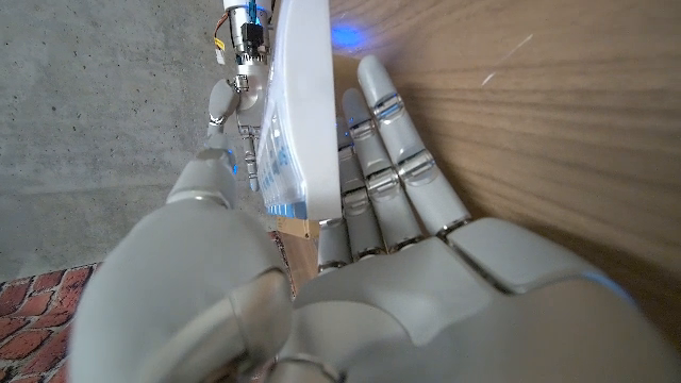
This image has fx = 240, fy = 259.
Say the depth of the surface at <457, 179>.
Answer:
0.13 m
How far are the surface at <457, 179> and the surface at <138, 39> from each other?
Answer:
0.90 m
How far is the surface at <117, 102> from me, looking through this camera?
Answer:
0.69 m
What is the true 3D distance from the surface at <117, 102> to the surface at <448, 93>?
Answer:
0.92 m
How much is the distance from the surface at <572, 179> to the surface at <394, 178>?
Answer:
0.06 m
